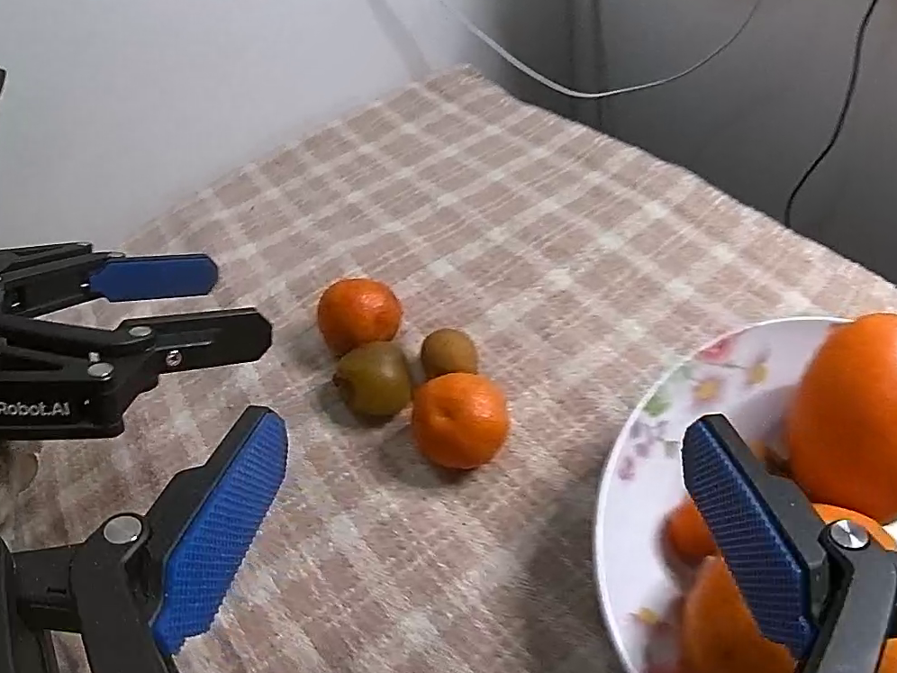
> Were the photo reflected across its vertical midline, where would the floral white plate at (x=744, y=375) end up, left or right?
left
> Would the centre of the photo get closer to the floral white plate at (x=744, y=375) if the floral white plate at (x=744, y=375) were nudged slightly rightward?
no
